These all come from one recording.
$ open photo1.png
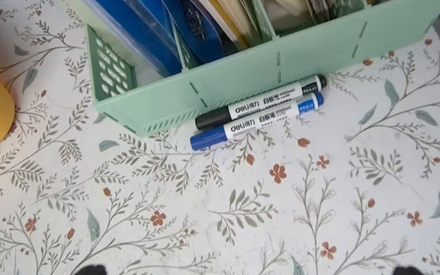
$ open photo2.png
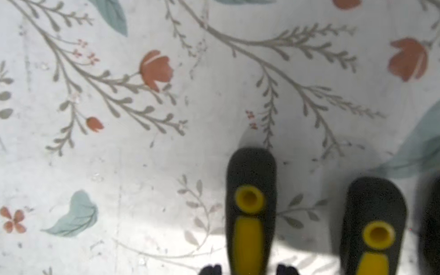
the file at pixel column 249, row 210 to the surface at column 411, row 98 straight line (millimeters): 56
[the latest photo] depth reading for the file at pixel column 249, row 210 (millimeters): 86
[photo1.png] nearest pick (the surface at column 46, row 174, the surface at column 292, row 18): surface at column 292, row 18
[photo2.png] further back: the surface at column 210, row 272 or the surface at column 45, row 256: surface at column 45, row 256
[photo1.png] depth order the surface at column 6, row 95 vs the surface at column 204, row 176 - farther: surface at column 6, row 95
